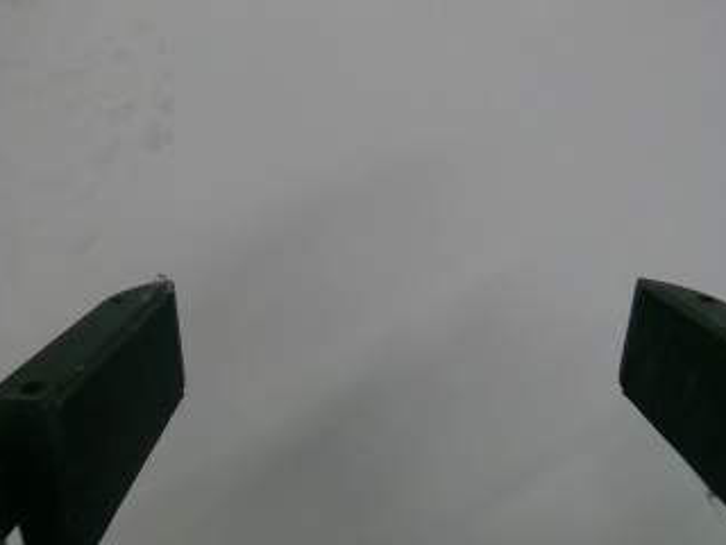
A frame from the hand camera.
Q1. Depth of the surface at [668, 275] from the viewer in centimeters? Tell me briefly.
A1. The estimated depth of the surface at [668, 275] from the camera is 15.7 centimetres.

Q2. camera to the surface at [368, 412] distance pls
Measure in centimeters. Tell me briefly.
A2. The distance from the camera to the surface at [368, 412] is 14.0 centimetres.

Q3. Taking the surface at [436, 425] as the reference, how far behind it is the surface at [620, 94] in depth in centimeters? Tell me briefly.
A3. The front-to-back separation from the surface at [436, 425] back to the surface at [620, 94] is 6.6 centimetres.

